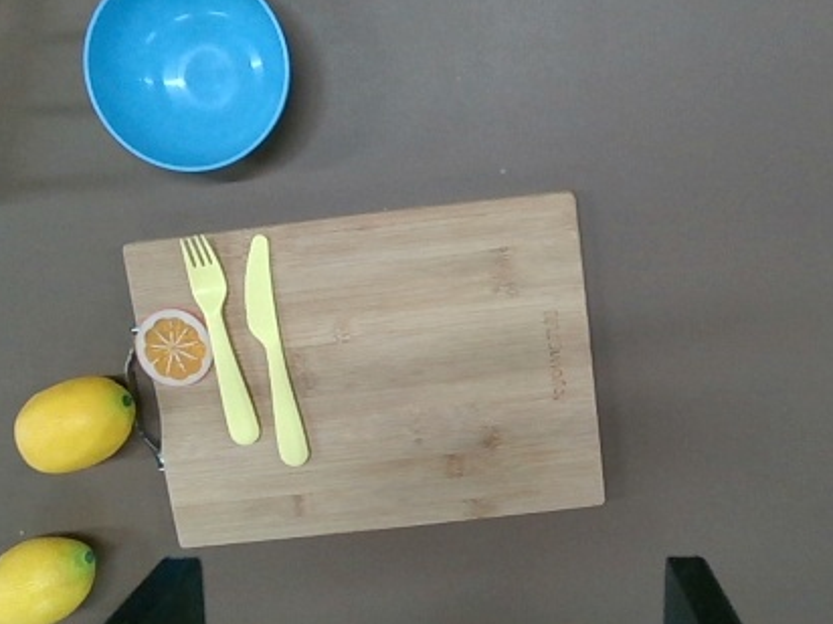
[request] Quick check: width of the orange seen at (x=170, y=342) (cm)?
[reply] I'd say 5.4 cm.
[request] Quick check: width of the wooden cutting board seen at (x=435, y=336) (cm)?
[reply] I'd say 32.4 cm.
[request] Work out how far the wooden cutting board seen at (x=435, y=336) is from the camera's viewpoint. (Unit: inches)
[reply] Estimated at 22.8 in.
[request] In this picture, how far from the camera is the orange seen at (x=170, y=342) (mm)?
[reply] Depth: 574 mm.
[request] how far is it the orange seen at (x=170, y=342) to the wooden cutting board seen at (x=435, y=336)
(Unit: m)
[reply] About 0.194 m.
